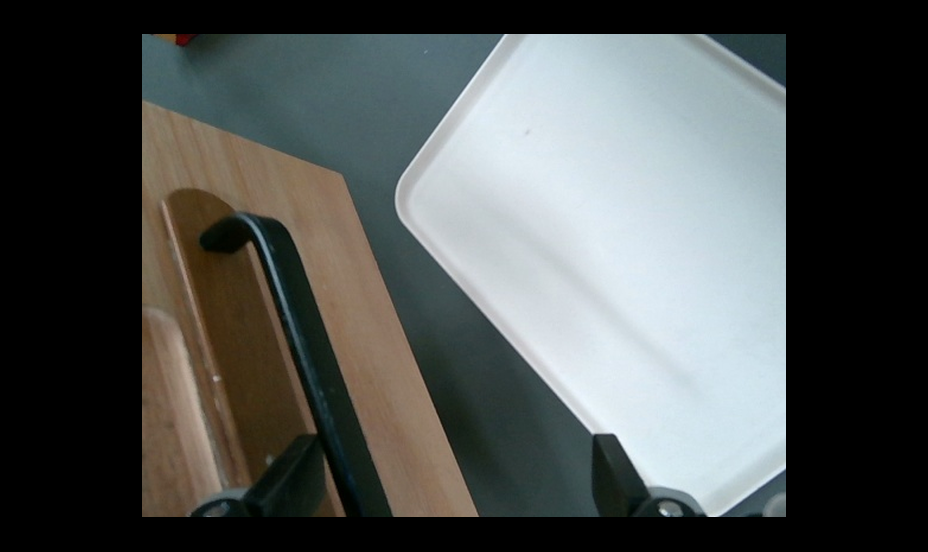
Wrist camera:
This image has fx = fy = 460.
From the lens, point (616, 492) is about one hundred six millimetres away.
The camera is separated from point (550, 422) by three hundred seventy-eight millimetres.
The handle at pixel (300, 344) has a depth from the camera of one hundred sixty-six millimetres.
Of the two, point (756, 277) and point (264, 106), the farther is point (264, 106).
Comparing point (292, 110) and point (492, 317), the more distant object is point (292, 110).
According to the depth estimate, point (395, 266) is four hundred fifty-three millimetres from the camera.
